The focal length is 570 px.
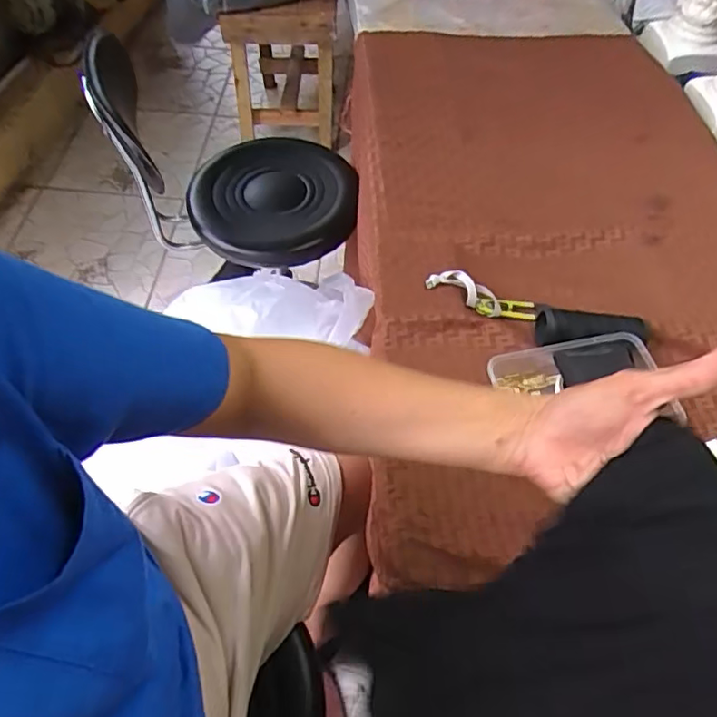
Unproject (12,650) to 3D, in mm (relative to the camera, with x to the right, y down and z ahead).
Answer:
(-167, 140, 276)

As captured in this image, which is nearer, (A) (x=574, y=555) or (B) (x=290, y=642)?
(A) (x=574, y=555)

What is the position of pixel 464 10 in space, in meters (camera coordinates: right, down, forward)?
(0.201, -0.663, 1.092)

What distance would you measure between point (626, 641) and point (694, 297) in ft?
1.572

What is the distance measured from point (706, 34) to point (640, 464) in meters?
1.084

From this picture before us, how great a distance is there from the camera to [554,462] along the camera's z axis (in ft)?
1.200

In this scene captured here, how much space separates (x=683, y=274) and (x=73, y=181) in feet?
5.561

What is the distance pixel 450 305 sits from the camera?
65.4 centimetres

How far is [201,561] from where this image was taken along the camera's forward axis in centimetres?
54.4

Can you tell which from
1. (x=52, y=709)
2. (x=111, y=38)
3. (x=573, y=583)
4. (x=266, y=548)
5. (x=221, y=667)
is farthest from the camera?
(x=111, y=38)

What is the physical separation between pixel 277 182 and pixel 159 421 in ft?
2.640

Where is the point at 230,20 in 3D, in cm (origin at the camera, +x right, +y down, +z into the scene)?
(-32.6, -85.9, 145.7)

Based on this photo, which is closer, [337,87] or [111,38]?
[111,38]

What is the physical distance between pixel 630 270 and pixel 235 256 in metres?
0.629

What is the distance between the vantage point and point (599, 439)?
14.19 inches

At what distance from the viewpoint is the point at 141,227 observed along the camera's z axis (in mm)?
1632

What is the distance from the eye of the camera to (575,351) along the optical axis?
0.606 m

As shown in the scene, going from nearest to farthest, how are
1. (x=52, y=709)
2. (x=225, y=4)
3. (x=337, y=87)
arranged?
(x=52, y=709) < (x=225, y=4) < (x=337, y=87)

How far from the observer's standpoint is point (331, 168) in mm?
1105

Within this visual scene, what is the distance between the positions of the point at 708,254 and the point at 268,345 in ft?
1.915

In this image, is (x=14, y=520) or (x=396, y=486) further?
(x=396, y=486)

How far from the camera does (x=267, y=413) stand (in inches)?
16.73

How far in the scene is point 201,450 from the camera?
0.817 meters
